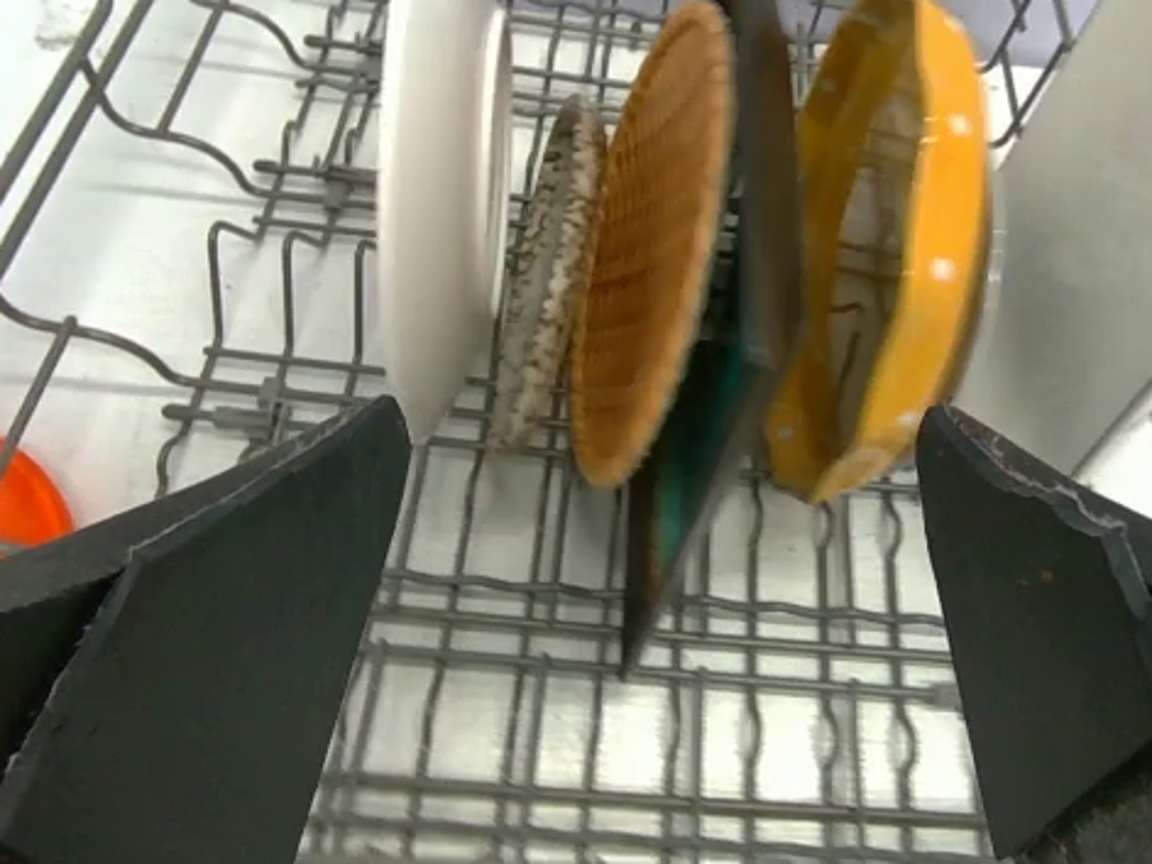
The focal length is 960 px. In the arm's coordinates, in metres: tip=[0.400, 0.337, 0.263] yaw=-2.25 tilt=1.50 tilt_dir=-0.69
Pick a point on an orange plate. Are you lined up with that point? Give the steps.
Orange plate: at (28, 515)
Spot straight below the gripper: (612, 746)
Offset right in the image ≈ -0.214 m
Offset up in the image ≈ 0.065 m
Image right, in the arm's axes = (cos(yaw), sin(yaw)) = (cos(-2.25), sin(-2.25)) = (-0.628, -0.778)
Image up, in the arm's axes = (-sin(yaw), cos(yaw)) = (0.778, -0.628)
Move = offset right × image right + offset up × image up = -0.214 × (-0.628, -0.778) + 0.065 × (0.778, -0.628) = (0.185, 0.126) m
New position = tip + move = (0.400, 0.337) + (0.185, 0.126) = (0.585, 0.463) m
Length of the move = √(0.185² + 0.126²) = 0.224 m
Lined up (within 0.02 m)? 0.224 ≥ 0.02, so no
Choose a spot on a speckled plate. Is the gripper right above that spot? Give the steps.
Speckled plate: at (549, 270)
Spot straight below the gripper: (612, 746)
Offset right in the image ≈ -0.032 m
Offset up in the image ≈ 0.126 m
Image right, in the arm's axes = (cos(yaw), sin(yaw)) = (cos(-2.25), sin(-2.25)) = (-0.628, -0.778)
Image up, in the arm's axes = (-sin(yaw), cos(yaw)) = (0.778, -0.628)
Move = offset right × image right + offset up × image up = -0.032 × (-0.628, -0.778) + 0.126 × (0.778, -0.628) = (0.118, -0.054) m
New position = tip + move = (0.400, 0.337) + (0.118, -0.054) = (0.518, 0.283) m
Length of the move = √(0.118² + (-0.054)²) = 0.130 m
Lined up (within 0.02 m)? 0.130 ≥ 0.02, so no
